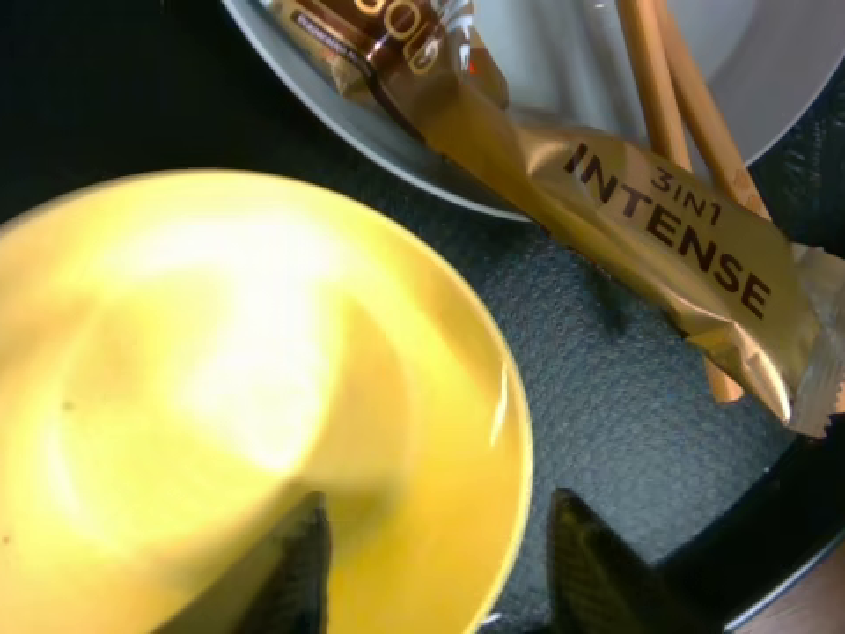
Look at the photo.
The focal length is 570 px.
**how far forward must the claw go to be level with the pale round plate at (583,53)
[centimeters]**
Ignoring sideways offset, the pale round plate at (583,53) is ahead of the fingertips along the tool axis by 10.2 cm.

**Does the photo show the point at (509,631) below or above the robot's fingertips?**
The point at (509,631) appears below the robot's fingertips in the photo.

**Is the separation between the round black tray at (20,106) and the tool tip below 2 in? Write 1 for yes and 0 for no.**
0

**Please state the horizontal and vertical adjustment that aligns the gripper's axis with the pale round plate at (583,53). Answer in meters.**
The sideways and vertical offset from the gripper's axis to the pale round plate at (583,53) is 0.039 m to the right and 0.069 m up.

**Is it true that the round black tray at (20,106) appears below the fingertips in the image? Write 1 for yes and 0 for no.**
0.

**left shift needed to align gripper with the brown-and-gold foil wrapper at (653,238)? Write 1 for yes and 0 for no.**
0

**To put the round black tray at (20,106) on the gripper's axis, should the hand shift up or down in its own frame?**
To aim directly at the round black tray at (20,106), the end effector must shift, in its own frame, up.

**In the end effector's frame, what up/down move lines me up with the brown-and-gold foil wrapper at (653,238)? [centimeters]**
The TCP, moving up or down in the tool frame to center on the brown-and-gold foil wrapper at (653,238), needs to go 3.5 cm up.

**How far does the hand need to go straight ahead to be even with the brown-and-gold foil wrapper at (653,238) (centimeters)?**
Ignoring sideways offset, the brown-and-gold foil wrapper at (653,238) is ahead of the fingertips along the tool axis by 4.2 cm.

